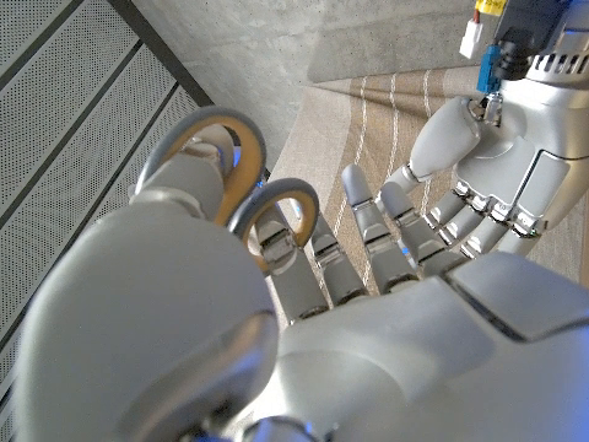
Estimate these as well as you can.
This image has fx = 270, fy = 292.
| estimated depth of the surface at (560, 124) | 17.4 cm |
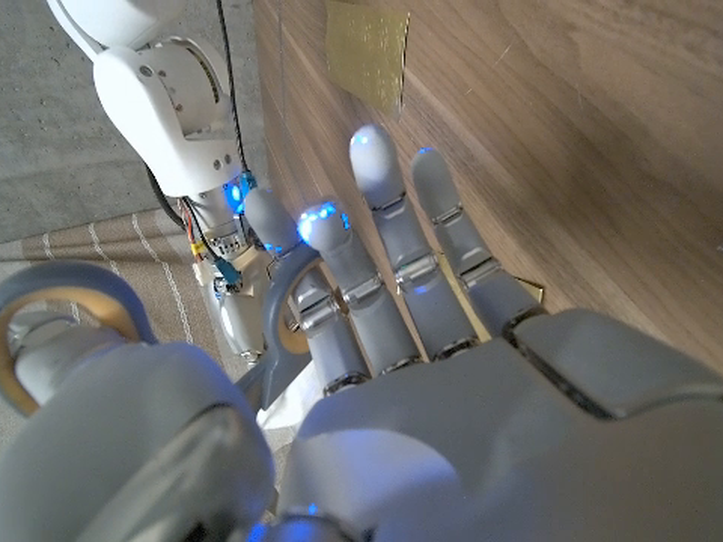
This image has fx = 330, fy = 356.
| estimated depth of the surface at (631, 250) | 17.1 cm |
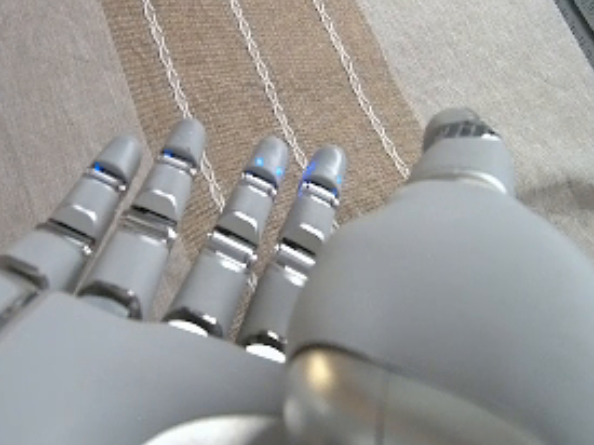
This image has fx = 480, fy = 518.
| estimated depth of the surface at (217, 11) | 60.2 cm |
